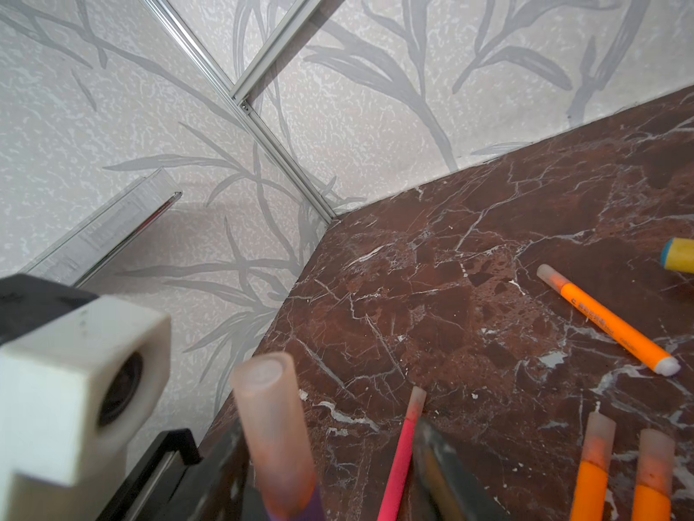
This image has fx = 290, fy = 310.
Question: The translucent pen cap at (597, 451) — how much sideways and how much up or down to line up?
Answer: 19.6 centimeters to the right and 12.0 centimeters down, roughly.

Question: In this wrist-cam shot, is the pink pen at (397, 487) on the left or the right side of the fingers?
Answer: Right!

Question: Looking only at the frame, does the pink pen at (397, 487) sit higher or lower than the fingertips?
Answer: The pink pen at (397, 487) is lower in the frame.

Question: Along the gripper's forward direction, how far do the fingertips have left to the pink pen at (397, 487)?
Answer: It's 9.9 centimeters.

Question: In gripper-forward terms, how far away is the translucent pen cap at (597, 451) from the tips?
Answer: Approx. 6.7 centimeters.

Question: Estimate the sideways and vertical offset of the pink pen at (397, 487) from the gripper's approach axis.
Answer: The in-plane displacement from the gripper axis to the pink pen at (397, 487) amounts to 7.0 centimeters to the right and 22.0 centimeters down.

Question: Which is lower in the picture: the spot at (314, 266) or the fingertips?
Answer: The fingertips are lower in the picture.

